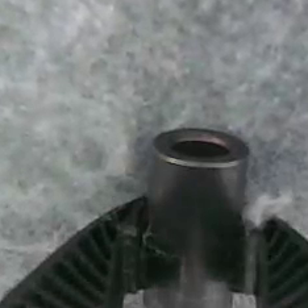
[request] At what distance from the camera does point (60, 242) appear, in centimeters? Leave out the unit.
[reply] 13.5
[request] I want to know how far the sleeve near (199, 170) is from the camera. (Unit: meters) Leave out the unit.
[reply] 0.104
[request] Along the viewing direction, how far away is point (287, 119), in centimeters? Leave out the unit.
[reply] 11.9
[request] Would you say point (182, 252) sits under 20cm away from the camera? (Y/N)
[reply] Y.
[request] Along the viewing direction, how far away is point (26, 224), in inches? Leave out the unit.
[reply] 5.3
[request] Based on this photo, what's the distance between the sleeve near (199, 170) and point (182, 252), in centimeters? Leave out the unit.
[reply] 1.7
